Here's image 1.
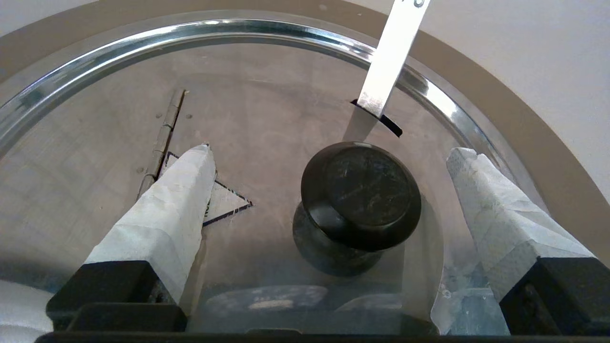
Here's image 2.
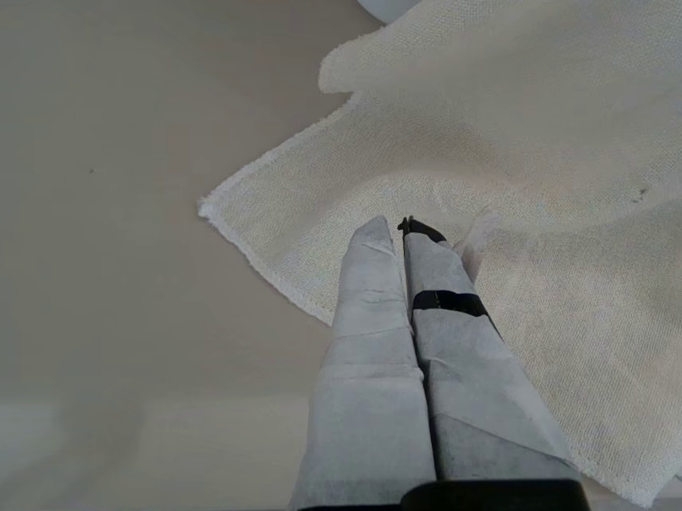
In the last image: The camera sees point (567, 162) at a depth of eighteen centimetres.
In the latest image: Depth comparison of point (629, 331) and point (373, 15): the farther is point (373, 15).
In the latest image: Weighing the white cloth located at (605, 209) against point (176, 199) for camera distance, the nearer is the white cloth located at (605, 209).
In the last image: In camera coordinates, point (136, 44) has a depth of twenty-four centimetres.
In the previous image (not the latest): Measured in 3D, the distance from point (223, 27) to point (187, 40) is two centimetres.
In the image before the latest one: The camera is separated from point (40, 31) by sixteen centimetres.
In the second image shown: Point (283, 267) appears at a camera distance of twenty-two centimetres.
